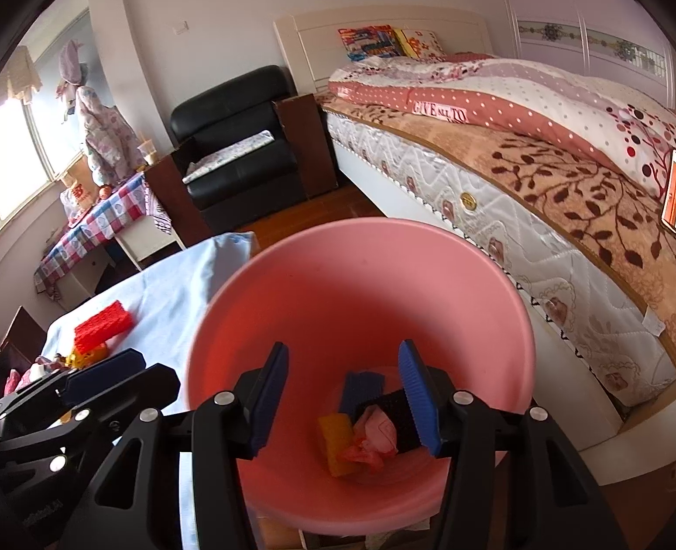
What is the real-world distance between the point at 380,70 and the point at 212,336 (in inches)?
48.02

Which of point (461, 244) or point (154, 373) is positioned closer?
point (154, 373)

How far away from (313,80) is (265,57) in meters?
0.404

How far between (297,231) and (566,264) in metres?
1.088

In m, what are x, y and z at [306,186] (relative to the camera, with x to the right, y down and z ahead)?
(-0.165, -0.453, 1.326)

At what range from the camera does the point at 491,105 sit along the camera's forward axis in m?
0.340

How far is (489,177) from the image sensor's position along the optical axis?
349 mm

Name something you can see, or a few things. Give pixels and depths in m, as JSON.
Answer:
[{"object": "crumpled pink wrapper", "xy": [372, 439], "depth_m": 0.249}, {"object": "bed", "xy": [540, 166], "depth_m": 0.279}]

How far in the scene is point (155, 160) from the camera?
104.9cm

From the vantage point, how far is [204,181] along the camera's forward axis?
112.4 centimetres

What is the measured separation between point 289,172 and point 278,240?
0.350 m

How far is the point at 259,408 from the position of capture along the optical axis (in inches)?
3.00

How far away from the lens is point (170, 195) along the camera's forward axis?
3.661 ft

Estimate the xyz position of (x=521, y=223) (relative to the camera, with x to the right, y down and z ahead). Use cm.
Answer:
(27.9, -7.9, 33.6)

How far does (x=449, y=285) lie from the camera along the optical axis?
0.685 feet

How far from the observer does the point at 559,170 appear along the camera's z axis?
25.9cm

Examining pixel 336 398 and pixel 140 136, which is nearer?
pixel 336 398

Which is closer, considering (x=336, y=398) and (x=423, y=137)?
(x=336, y=398)
